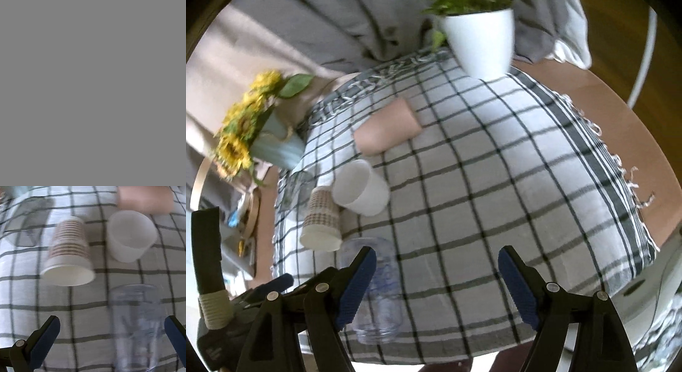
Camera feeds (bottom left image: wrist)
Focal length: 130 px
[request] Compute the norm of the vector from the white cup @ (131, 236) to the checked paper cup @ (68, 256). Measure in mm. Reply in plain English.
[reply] Straight-line distance, the white cup @ (131, 236) to the checked paper cup @ (68, 256): 86 mm.
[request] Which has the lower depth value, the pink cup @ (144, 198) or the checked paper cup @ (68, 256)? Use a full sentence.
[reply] Weighing the pink cup @ (144, 198) against the checked paper cup @ (68, 256) for camera distance, the nearer is the checked paper cup.
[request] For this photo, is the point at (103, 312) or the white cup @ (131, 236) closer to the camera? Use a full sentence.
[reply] In the comparison between the point at (103, 312) and the white cup @ (131, 236), the closer to the camera is the white cup @ (131, 236).
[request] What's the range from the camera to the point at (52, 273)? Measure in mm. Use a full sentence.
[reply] The point at (52, 273) is at a depth of 164 mm.
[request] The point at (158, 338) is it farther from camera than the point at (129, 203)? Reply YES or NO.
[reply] NO.
